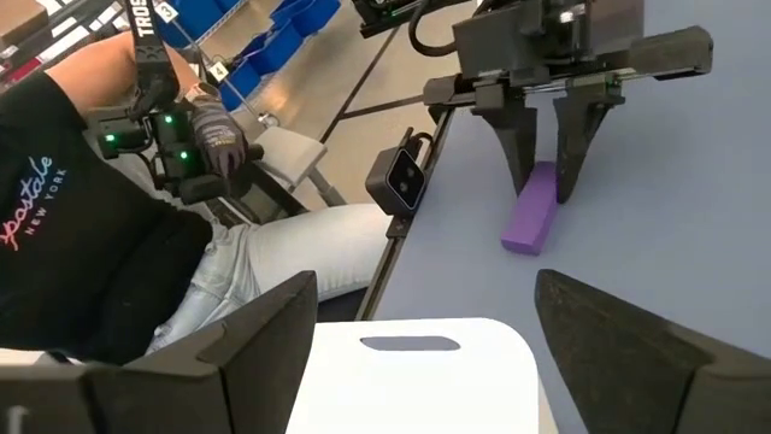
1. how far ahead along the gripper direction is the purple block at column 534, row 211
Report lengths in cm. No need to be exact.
Along where the gripper points, the separation between its tips and the purple block at column 534, row 211 is 16 centimetres.
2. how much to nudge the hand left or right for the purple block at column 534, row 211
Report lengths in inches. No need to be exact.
With respect to the gripper tips, the lateral displacement of the purple block at column 534, row 211 is 4 inches right.
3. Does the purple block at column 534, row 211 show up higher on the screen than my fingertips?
Yes.
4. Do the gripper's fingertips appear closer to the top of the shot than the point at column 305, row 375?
Yes.
